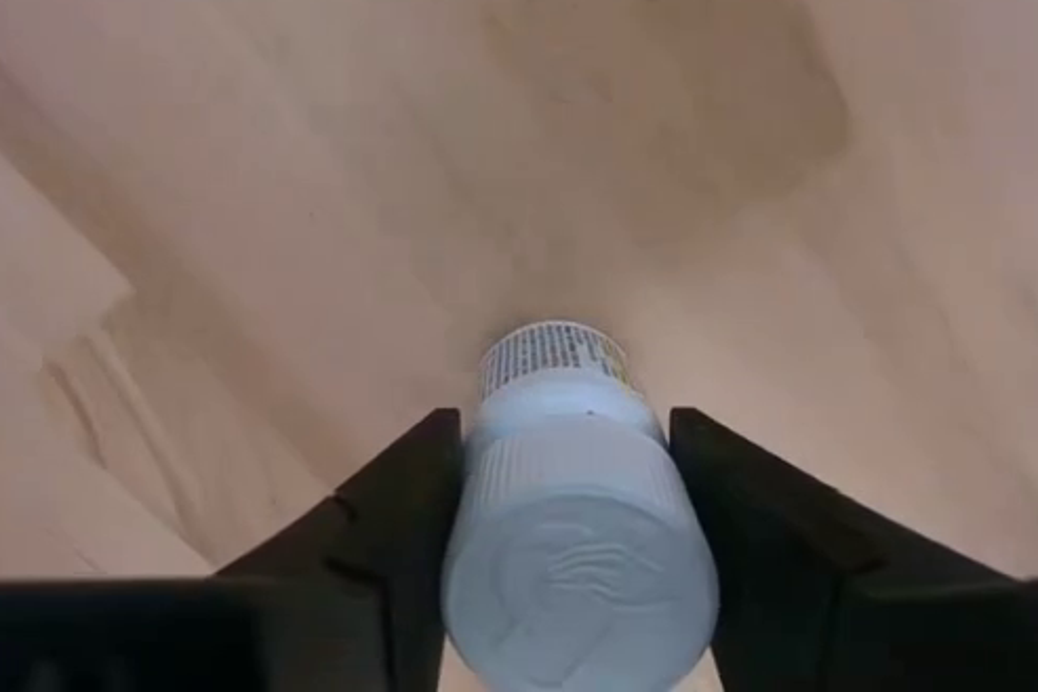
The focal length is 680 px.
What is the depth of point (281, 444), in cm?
16.6
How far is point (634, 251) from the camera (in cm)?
13.8
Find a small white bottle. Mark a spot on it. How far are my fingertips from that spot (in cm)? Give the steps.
Where the fingertips would meet: pixel (570, 436), depth ~ 10.9 cm
Small white bottle: pixel (580, 579), depth ~ 7.8 cm
Ahead = object depth - fingertip depth = 7.8 - 10.9 = -3.1 cm
Right of the fingertips ~ -0.2 cm
Down from the fingertips ~ 1.1 cm
Total distance = sqrt(ahead**2 + right**2 + down**2) = sqrt((-3.1)**2 + (-0.2)**2 + 1.1**2) = 3.3 cm
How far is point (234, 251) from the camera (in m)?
0.14
